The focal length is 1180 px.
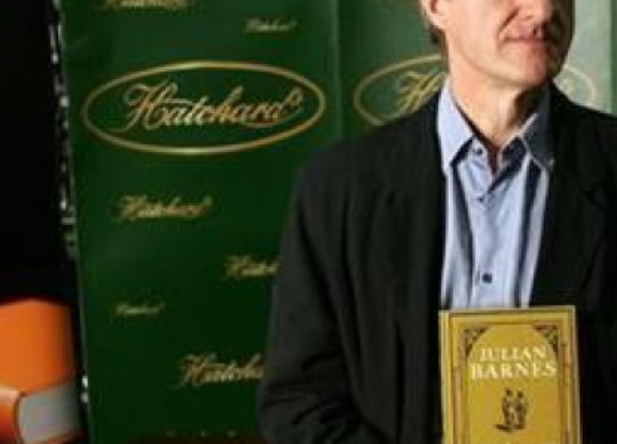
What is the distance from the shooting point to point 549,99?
1347 millimetres

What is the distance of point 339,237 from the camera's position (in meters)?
1.32

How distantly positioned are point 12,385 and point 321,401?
163cm

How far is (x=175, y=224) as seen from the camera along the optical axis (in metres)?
2.73

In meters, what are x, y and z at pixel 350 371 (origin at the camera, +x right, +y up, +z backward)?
(0.05, -0.17, -1.33)

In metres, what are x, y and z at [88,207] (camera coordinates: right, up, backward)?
(-0.51, 0.03, -2.71)

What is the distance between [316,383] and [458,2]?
1.49ft

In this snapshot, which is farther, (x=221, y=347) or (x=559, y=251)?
(x=221, y=347)

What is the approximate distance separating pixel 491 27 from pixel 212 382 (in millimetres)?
1665

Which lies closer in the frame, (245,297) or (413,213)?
(413,213)

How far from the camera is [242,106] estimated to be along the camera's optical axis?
2702 mm

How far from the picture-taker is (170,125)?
2.70m

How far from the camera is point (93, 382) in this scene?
2.76 m

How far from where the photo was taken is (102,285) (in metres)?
2.74

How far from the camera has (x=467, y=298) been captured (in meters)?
1.28

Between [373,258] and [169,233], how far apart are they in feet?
4.90

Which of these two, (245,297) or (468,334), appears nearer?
(468,334)

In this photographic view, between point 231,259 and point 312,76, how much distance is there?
0.46 metres

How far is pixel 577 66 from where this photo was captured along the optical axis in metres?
2.64

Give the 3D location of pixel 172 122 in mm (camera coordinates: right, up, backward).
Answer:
(-313, 227, -2701)

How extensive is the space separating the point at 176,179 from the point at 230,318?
35cm
